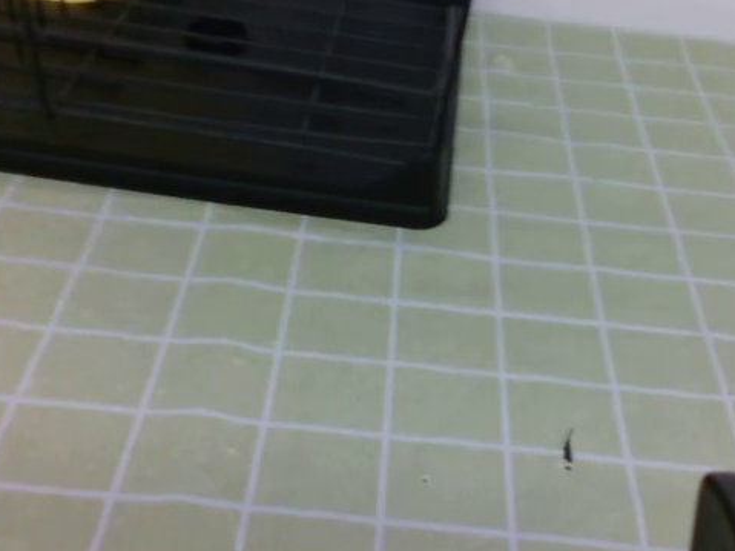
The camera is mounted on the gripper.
Q1. Compared with the spot at pixel x=651, y=166, is the spot at pixel x=711, y=28 closer to the camera? Format: JSON
A1. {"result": false}

Q2. How far is the spot at pixel x=444, y=171 beyond the spot at pixel x=462, y=3 as seen from the camera? (in inches) Format: JSON
A2. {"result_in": 2.5}

Q3. Could you estimate how far the spot at pixel x=253, y=145 is from the camera? (in inches) Format: JSON
A3. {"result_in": 17.0}

Q4. I need to know if the spot at pixel x=565, y=269 is closer than 32 inches to the camera. Format: JSON
A4. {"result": true}

Q5. The spot at pixel x=6, y=39 is how far from the camera? (in inches) Format: JSON
A5. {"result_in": 17.5}

Q6. I need the actual distance from the spot at pixel x=565, y=269 to the spot at pixel x=462, y=3, not the on-screen one. (in inches) Format: JSON
A6. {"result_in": 4.9}

